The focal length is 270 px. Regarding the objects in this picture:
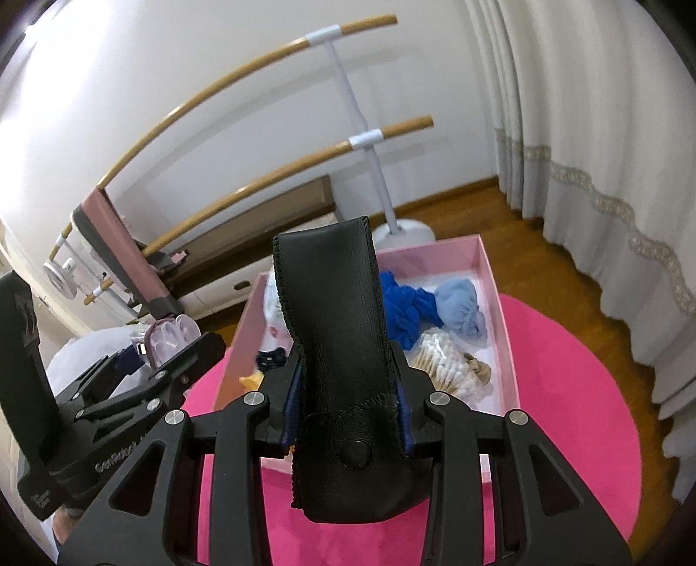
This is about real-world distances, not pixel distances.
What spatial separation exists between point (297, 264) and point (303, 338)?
35 mm

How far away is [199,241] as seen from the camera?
4.520ft

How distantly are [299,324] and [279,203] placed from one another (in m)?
1.260

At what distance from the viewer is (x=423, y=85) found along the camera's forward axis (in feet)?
3.368

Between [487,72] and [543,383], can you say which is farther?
[487,72]

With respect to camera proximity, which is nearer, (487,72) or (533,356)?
(533,356)

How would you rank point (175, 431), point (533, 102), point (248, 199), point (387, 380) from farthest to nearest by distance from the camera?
point (248, 199) → point (533, 102) → point (387, 380) → point (175, 431)

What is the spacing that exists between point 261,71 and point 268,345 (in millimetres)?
1222

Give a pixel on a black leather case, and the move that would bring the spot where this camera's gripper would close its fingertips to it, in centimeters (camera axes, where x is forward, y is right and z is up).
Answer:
(337, 343), offset (-1.8, -0.4, 1.0)

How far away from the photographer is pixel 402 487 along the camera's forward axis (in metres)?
0.077

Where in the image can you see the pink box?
(500, 300)

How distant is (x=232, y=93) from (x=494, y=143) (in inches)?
56.97

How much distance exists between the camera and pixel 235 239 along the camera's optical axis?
1.211 metres

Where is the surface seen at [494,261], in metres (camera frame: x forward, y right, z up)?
(1.132, 0.711, 0.088)

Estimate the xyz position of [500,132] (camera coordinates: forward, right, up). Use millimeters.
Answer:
(1045, 790, 749)

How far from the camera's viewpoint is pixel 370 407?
3.74 inches

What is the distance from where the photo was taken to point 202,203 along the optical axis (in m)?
1.330

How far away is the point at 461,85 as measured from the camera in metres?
1.017

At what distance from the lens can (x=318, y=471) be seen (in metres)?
0.081
